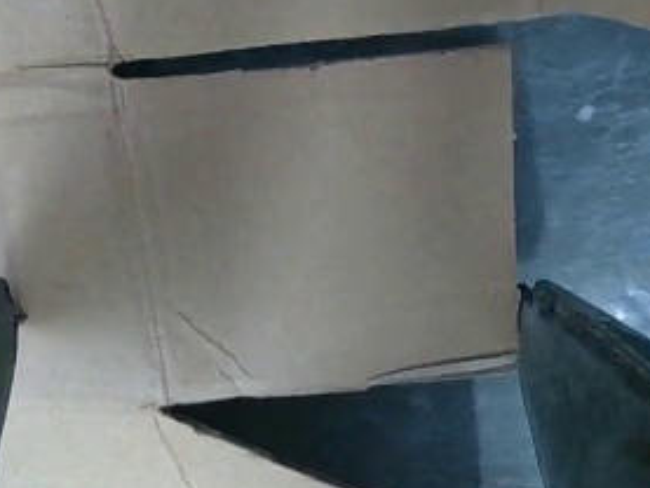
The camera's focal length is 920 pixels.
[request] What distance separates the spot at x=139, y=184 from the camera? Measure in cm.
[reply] about 14.8 centimetres
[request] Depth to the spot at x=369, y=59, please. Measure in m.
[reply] about 0.135 metres
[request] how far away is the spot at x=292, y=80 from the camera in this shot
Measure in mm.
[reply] about 137 millimetres
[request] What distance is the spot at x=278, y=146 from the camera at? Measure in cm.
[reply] about 14.3 centimetres
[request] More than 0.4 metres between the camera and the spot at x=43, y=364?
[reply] no
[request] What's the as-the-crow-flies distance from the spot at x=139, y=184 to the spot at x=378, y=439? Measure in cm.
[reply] about 7.7 centimetres
